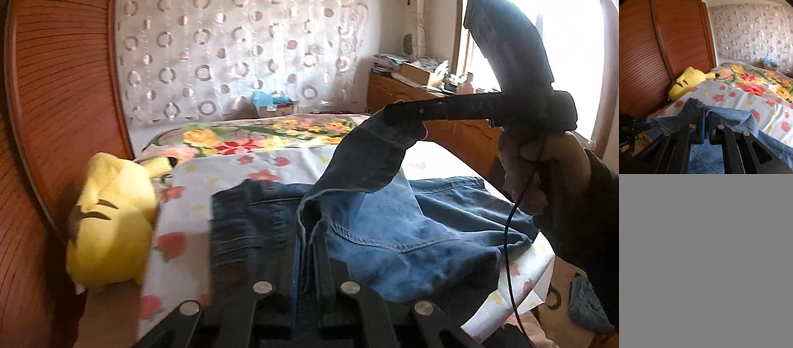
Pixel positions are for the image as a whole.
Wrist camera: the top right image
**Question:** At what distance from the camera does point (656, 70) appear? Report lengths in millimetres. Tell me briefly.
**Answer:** 703 millimeters.

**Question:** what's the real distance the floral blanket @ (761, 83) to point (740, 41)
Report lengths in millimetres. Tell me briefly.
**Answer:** Straight line: 1263 millimeters.

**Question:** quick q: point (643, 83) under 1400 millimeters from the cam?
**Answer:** Yes

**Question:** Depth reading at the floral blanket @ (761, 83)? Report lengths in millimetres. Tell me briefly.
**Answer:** Around 834 millimeters.

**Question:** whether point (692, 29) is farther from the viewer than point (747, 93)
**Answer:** Yes

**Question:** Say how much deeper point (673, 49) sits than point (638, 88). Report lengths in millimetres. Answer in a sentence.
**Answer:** Point (673, 49) sits 164 millimeters further back.

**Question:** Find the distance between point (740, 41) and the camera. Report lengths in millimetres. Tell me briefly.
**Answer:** About 1579 millimeters from the camera.

